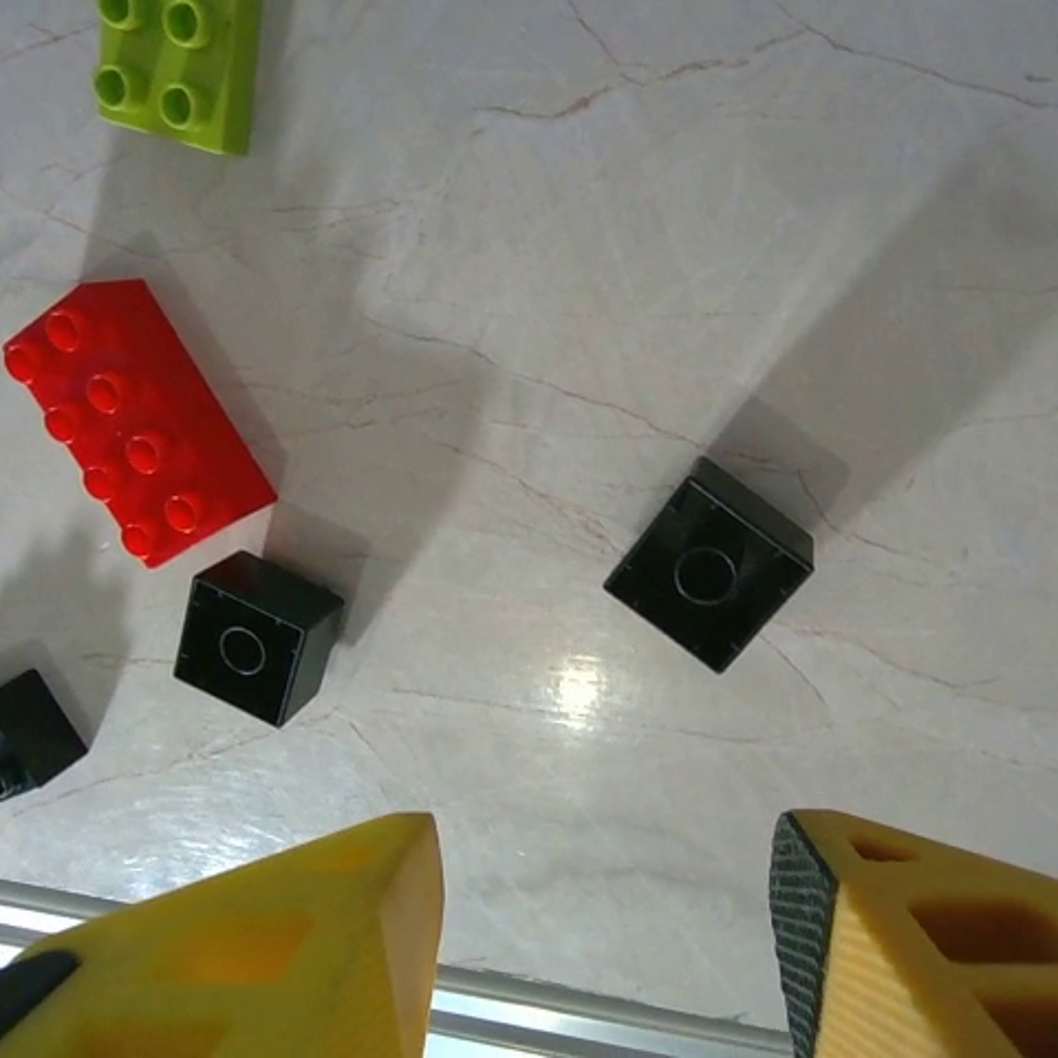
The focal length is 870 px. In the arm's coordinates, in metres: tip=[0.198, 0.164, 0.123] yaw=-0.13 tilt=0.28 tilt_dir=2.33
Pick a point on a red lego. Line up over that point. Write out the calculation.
Red lego: pixel (111, 375)
Spot straight below the gripper: (702, 577)
Error right in the picture ≈ -0.136 m
Error up in the picture ≈ 0.042 m
Picture right, in the arm's axes = (cos(yaw), sin(yaw)) = (cos(-0.13), sin(-0.13)) = (0.992, -0.130)
Picture up, in the arm's axes = (-sin(yaw), cos(yaw)) = (0.130, 0.992)
Move = error right × picture right + error up × picture up = -0.136 × (0.992, -0.130) + 0.042 × (0.130, 0.992) = (-0.129, 0.059) m
New position = tip + move = (0.198, 0.164) + (-0.129, 0.059) = (0.069, 0.223) m
Length of the move = √((-0.129)² + 0.059²) = 0.142 m
Lined up already (within 0.02 m)? 0.142 ≥ 0.02, so no
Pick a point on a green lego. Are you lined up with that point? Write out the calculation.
Green lego: pixel (175, 76)
Spot straight below the gripper: (702, 577)
Error right in the picture ≈ -0.115 m
Error up in the picture ≈ 0.104 m
Picture right, in the arm's axes = (cos(yaw), sin(yaw)) = (cos(-0.13), sin(-0.13)) = (0.992, -0.130)
Picture up, in the arm's axes = (-sin(yaw), cos(yaw)) = (0.130, 0.992)
Move = error right × picture right + error up × picture up = -0.115 × (0.992, -0.130) + 0.104 × (0.130, 0.992) = (-0.101, 0.118) m
New position = tip + move = (0.198, 0.164) + (-0.101, 0.118) = (0.097, 0.282) m
Length of the move = √((-0.101)² + 0.118²) = 0.155 m
Lined up (within 0.02 m)? 0.155 ≥ 0.02, so no
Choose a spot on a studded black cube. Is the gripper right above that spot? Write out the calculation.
Studded black cube: pixel (9, 739)
Spot straight below the gripper: (702, 577)
Error right in the picture ≈ -0.200 m
Error up in the picture ≈ -0.065 m
Picture right, in the arm's axes = (cos(yaw), sin(yaw)) = (cos(-0.13), sin(-0.13)) = (0.992, -0.130)
Picture up, in the arm's axes = (-sin(yaw), cos(yaw)) = (0.130, 0.992)
Move = error right × picture right + error up × picture up = -0.200 × (0.992, -0.130) + (-0.065) × (0.130, 0.992) = (-0.207, -0.038) m
New position = tip + move = (0.198, 0.164) + (-0.207, -0.038) = (-0.009, 0.126) m
Length of the move = √((-0.207)² + (-0.038)²) = 0.210 m
Lined up (within 0.02 m)? 0.210 ≥ 0.02, so no
